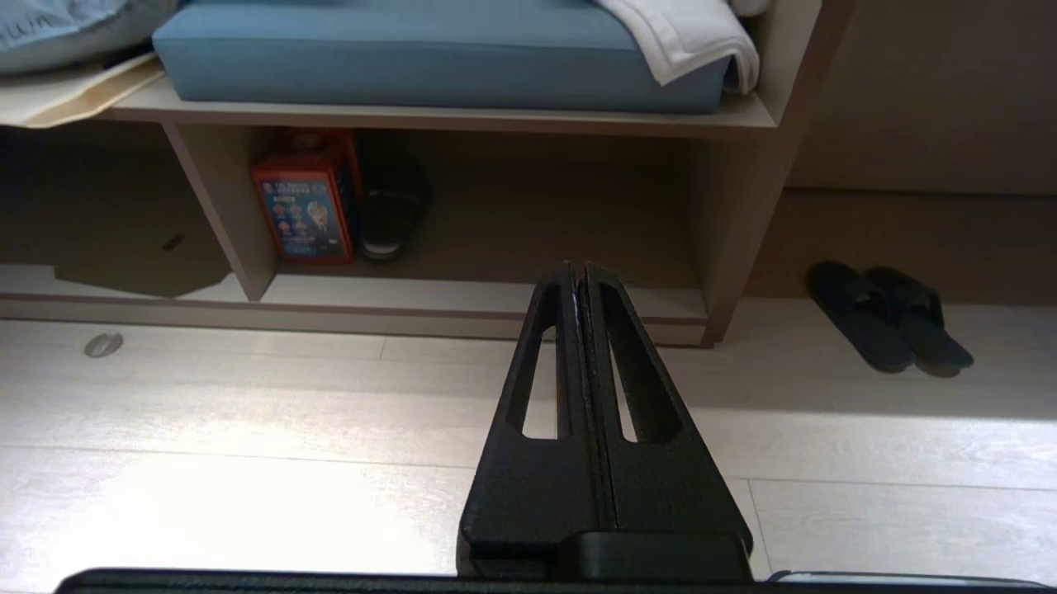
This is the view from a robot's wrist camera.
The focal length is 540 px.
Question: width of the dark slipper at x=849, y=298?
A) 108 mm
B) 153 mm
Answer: A)

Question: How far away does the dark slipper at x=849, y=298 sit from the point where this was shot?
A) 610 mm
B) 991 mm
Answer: B)

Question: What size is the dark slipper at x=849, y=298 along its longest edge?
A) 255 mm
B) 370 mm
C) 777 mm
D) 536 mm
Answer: A)

